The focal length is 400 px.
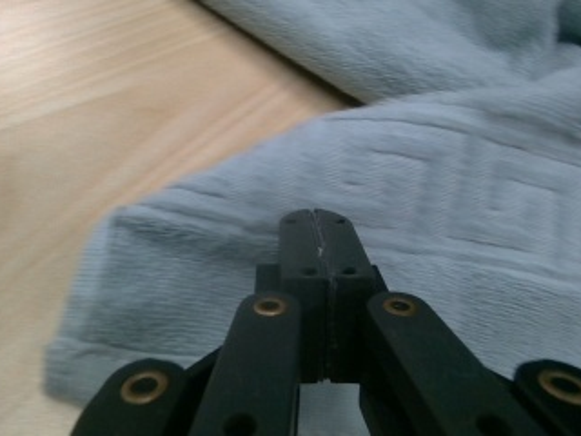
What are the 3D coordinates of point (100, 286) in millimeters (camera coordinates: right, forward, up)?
(-45, 91, -16)

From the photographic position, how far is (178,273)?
9.8cm

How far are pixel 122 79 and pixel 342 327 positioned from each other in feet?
0.439

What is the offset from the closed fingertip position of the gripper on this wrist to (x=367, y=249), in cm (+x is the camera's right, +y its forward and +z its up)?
(1.9, 1.2, -0.3)

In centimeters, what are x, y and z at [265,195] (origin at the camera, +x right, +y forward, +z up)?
(-0.8, 12.1, 0.7)

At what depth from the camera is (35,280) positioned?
0.109 meters

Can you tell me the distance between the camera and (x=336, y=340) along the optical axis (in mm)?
79

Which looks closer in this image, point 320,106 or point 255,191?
point 255,191

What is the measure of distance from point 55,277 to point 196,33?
12.8 centimetres

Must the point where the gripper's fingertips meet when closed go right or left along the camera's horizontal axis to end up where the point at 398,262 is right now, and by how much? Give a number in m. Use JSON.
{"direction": "right", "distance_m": 0.029}

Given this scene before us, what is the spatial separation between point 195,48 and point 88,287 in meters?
0.126

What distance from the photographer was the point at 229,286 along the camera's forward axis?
10.4cm

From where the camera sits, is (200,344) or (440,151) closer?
(200,344)

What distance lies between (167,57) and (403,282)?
13.4 centimetres

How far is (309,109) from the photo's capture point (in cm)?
17.6

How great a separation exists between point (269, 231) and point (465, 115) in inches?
3.99

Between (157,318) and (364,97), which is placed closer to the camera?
(157,318)

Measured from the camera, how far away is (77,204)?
0.124 m

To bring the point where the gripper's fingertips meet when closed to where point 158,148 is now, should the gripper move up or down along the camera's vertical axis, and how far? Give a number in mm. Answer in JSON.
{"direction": "up", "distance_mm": 33}

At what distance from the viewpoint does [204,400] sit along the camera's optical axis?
0.051 metres

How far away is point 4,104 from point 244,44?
10.4 centimetres

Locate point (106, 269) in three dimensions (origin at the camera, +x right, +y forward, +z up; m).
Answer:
(-0.044, 0.092, -0.012)

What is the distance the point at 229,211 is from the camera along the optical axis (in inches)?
4.40

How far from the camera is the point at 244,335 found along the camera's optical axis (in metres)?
0.064

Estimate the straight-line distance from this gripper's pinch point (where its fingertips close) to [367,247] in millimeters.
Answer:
23
